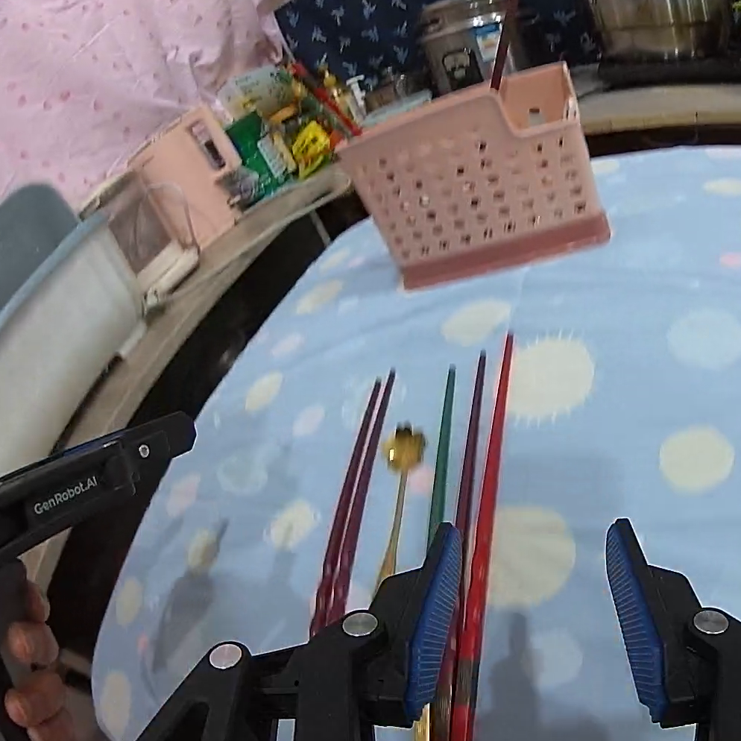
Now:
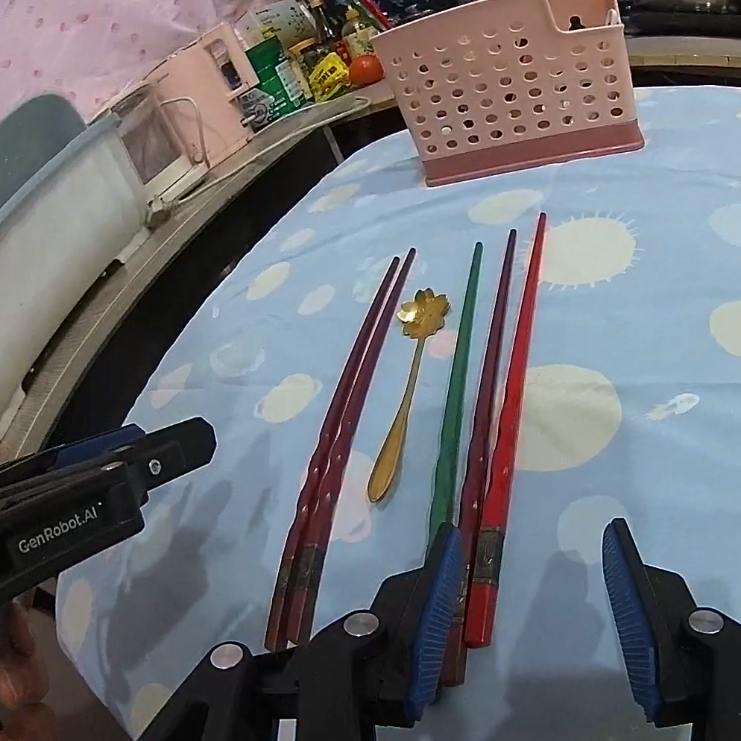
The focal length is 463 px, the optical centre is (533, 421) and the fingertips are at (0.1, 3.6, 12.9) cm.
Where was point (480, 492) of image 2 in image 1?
[458, 628]
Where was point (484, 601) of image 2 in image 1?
[464, 719]
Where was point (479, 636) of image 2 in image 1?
out of view
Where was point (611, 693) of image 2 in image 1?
out of view
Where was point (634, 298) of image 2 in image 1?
[592, 430]
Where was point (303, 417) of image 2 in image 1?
[306, 545]
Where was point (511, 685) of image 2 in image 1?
out of view
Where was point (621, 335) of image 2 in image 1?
[578, 473]
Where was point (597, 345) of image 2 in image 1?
[557, 484]
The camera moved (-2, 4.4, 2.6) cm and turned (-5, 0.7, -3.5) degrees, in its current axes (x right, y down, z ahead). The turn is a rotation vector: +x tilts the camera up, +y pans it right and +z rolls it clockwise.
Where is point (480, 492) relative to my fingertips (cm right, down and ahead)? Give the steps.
Match in image 1: (458, 628)
Lens distortion: too large to triangulate
Depth by eye ≈ 16.3 cm
Right of the camera = (x − centre x) × depth / focal length = (480 − 533) × 16.3 / 463 = -1.9 cm
Down from the camera = (y − centre y) × depth / focal length = (492 − 421) × 16.3 / 463 = 2.5 cm
Offset = (right, down, depth) − fingertips = (-1.9, 2.5, 16.3) − (0.1, 3.6, 12.9) = (-2.0, -1.1, 3.4) cm
Is that point where the fingertips would close? no
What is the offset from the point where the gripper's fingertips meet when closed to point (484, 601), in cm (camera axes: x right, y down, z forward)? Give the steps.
Match in image 1: (464, 719)
Lens distortion: too large to triangulate
Depth by eye ≈ 13.6 cm
Right of the camera ≈ -1.5 cm
Down from the camera ≈ 5.6 cm
Offset = (right, down, depth) − fingertips = (-1.5, 5.6, 13.6) − (0.1, 3.6, 12.9) = (-1.6, 2.0, 0.7) cm
Is that point where the fingertips would close? no
